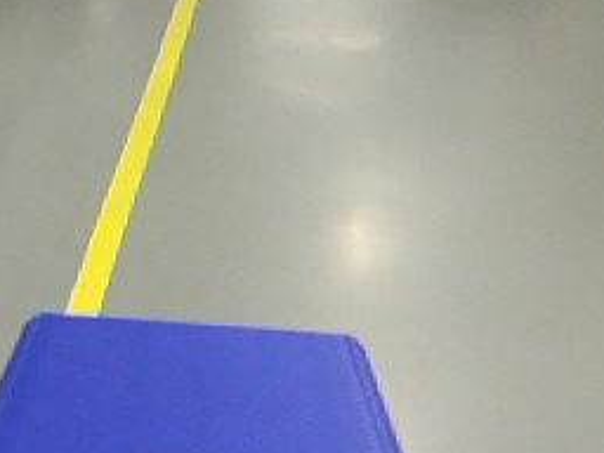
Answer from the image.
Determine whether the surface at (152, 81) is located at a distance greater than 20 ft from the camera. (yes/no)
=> No.
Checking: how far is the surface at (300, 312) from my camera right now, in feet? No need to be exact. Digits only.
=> 6
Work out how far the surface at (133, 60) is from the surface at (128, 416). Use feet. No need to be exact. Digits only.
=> 9
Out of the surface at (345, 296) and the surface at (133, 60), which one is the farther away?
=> surface at (133, 60)
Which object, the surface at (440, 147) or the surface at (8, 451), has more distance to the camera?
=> surface at (440, 147)
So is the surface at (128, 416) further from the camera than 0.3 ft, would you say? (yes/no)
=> Yes.
